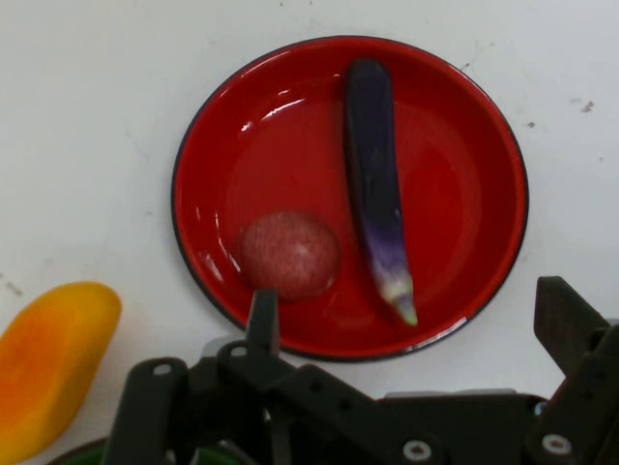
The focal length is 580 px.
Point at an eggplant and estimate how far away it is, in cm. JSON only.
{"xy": [368, 104], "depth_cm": 41.3}
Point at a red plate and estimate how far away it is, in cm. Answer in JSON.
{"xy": [261, 154], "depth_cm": 44.8}
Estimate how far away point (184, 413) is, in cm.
12.5
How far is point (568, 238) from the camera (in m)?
0.418
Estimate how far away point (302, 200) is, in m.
0.434
